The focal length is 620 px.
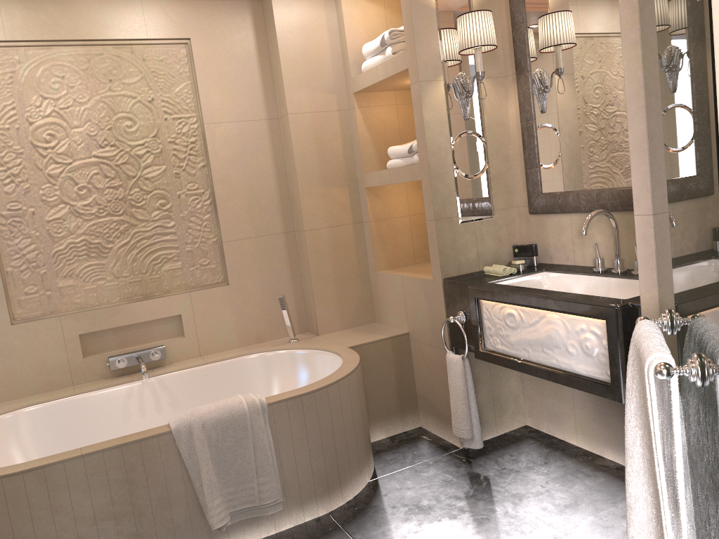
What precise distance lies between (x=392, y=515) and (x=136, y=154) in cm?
216

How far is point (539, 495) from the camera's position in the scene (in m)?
2.54

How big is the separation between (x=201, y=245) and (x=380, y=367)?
3.85 feet

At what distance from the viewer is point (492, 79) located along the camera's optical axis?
3029mm

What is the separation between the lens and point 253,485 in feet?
7.89

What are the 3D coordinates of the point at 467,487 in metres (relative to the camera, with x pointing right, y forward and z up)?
(0.46, 2.68, -0.94)

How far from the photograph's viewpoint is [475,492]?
8.63 ft

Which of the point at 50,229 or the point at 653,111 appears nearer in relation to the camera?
the point at 653,111

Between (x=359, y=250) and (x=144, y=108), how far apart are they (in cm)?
138

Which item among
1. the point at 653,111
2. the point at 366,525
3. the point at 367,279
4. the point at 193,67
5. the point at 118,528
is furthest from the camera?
the point at 367,279

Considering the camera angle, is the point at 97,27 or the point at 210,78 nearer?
the point at 97,27

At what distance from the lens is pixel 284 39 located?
3345mm

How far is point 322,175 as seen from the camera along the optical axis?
349cm

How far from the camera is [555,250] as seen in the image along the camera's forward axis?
2953 millimetres

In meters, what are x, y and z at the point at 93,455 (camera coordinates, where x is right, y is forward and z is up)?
(-0.94, 2.19, -0.65)

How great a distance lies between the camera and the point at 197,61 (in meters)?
3.30

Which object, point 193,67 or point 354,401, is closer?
point 354,401

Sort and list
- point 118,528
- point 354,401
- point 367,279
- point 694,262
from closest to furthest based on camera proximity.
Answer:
1. point 694,262
2. point 118,528
3. point 354,401
4. point 367,279

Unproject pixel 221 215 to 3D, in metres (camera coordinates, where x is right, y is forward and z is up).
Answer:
(-0.75, 3.40, 0.29)

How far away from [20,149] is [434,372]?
2298 mm

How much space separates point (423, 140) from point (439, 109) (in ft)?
0.55

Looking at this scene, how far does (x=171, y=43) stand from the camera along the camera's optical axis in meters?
3.25

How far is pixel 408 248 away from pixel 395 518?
5.33 ft
